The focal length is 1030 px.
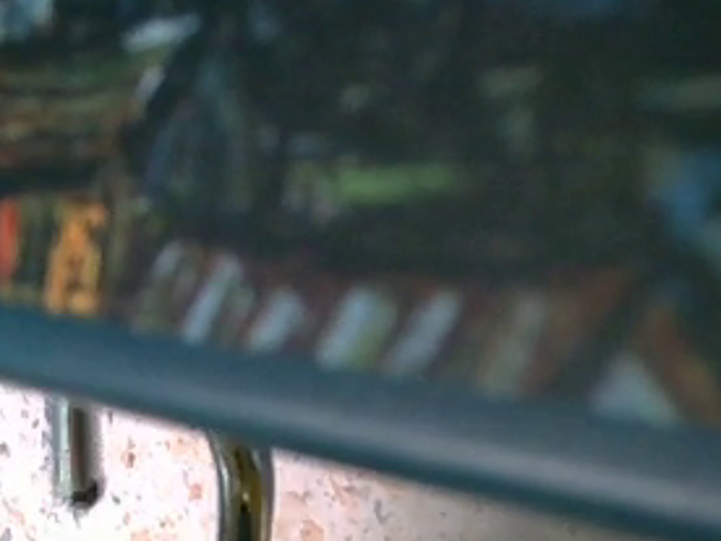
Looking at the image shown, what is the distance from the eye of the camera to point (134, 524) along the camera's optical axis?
131 mm

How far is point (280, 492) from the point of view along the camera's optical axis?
0.119 meters

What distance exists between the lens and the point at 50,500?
0.140 meters

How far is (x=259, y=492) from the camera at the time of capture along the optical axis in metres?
0.076

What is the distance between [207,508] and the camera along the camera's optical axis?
0.124m

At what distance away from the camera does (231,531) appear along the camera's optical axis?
76 millimetres

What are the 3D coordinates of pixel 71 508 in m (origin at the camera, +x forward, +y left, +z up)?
(0.138, 0.040, -0.033)

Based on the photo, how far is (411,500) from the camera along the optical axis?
0.109m

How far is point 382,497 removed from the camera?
111 millimetres

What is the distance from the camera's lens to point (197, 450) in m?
0.126
